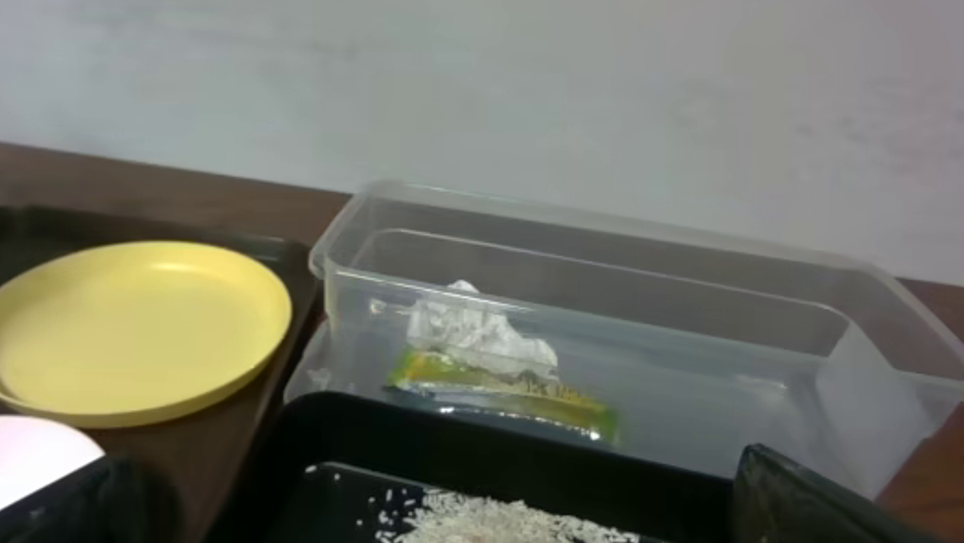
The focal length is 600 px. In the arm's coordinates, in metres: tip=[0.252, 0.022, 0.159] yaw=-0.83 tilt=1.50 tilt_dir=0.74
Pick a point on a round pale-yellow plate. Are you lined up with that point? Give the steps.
Round pale-yellow plate: at (133, 330)
Going straight down, the gripper lands: below the image
Error right in the image: about -0.178 m
Error up in the image: about 0.252 m
Image right, in the arm's axes = (cos(yaw), sin(yaw)) = (cos(-0.83), sin(-0.83)) = (0.675, -0.738)
Image up, in the arm's axes = (-sin(yaw), cos(yaw)) = (0.738, 0.675)
Move = error right * image right + error up * image up = -0.178 * (0.675, -0.738) + 0.252 * (0.738, 0.675) = (0.066, 0.301) m
Goal = tip + move = (0.252, 0.022) + (0.066, 0.301) = (0.318, 0.323) m
Distance to move = sqrt(0.066^2 + 0.301^2) = 0.308 m
Lined up (within 0.02 m)? 0.308 >= 0.02, so no
